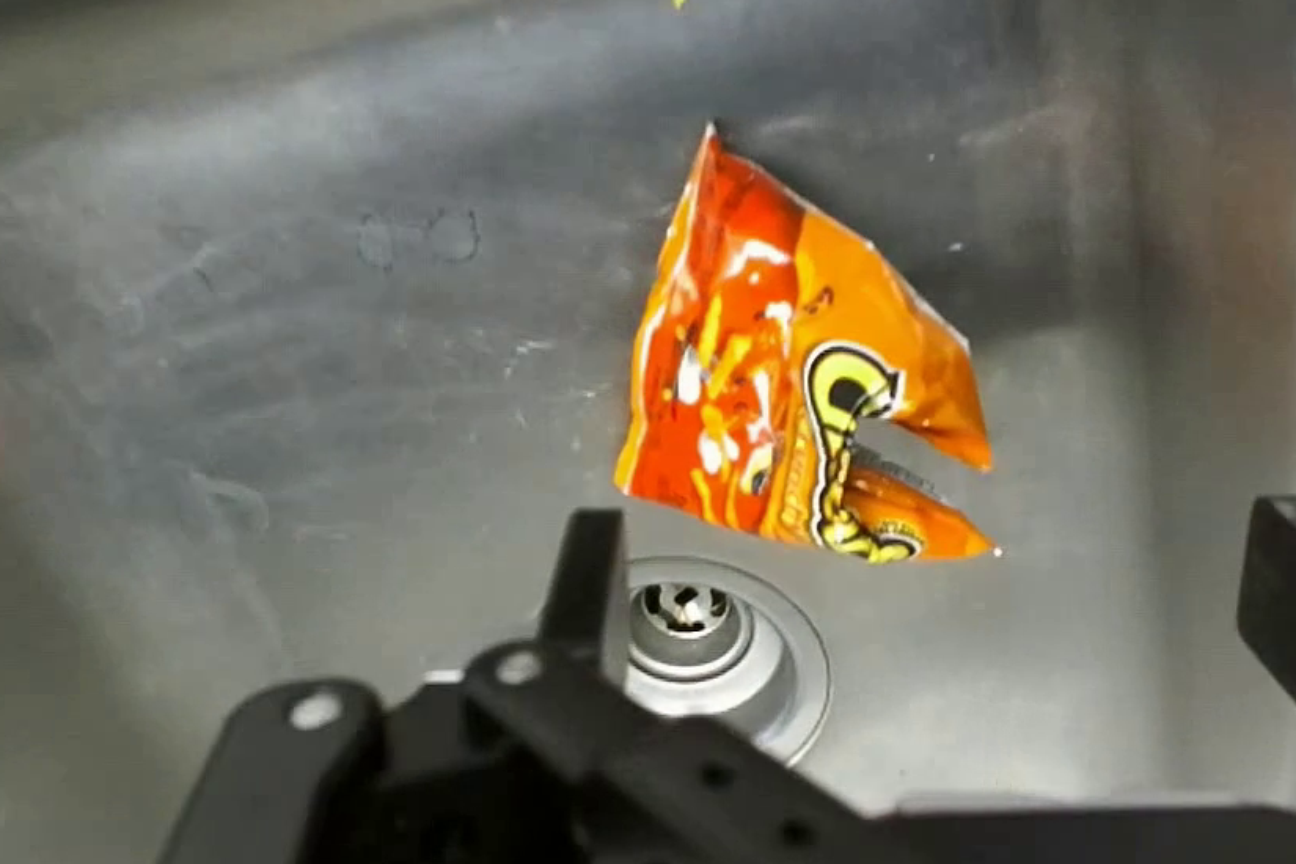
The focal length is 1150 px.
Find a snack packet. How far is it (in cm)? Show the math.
Position in the image: (795, 346)
Endpoints: (646, 308), (976, 390)
Size in the image = √((976 - 646)² + (390 - 308)²) = 340 px
Real size ≈ 9.1 cm
Distance = focal length × real size / size in the image = 1150 × 9.1 / 340 = 30.8 cm
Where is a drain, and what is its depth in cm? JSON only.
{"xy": [726, 644], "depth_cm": 45.5}
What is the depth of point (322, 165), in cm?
32.8
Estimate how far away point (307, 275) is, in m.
0.34
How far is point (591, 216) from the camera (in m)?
0.34
